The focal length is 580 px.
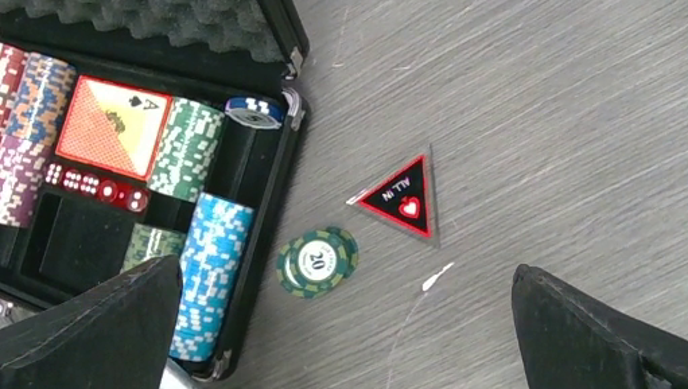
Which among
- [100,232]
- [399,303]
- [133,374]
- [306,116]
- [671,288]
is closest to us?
[133,374]

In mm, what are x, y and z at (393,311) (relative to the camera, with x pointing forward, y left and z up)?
(386, -33, -78)

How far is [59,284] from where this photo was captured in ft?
1.51

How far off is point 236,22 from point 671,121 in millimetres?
277

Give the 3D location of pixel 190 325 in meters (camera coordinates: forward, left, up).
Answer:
(0.381, 0.101, -0.086)

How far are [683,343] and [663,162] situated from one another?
295 mm

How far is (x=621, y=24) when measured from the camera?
14.43 inches

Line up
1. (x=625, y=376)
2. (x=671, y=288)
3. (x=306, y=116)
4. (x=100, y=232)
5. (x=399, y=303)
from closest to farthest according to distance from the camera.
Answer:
(x=625, y=376) < (x=671, y=288) < (x=399, y=303) < (x=306, y=116) < (x=100, y=232)

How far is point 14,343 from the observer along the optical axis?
0.09 meters

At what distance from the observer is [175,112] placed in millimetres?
405

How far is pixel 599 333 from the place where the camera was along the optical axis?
9.7 centimetres

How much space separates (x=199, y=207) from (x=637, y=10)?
30.9cm

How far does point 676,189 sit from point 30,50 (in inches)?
18.92

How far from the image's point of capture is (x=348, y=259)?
1.259 feet

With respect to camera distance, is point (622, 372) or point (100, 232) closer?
point (622, 372)

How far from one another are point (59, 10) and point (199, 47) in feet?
0.40

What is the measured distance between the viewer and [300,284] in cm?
38.5

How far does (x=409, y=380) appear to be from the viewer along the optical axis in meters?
0.38

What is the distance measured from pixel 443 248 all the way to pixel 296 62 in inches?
6.03

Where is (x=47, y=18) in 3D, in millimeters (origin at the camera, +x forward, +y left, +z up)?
(461, 232, 138)

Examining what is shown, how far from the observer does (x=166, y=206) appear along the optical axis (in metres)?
0.43

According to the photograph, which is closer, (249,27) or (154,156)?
(249,27)
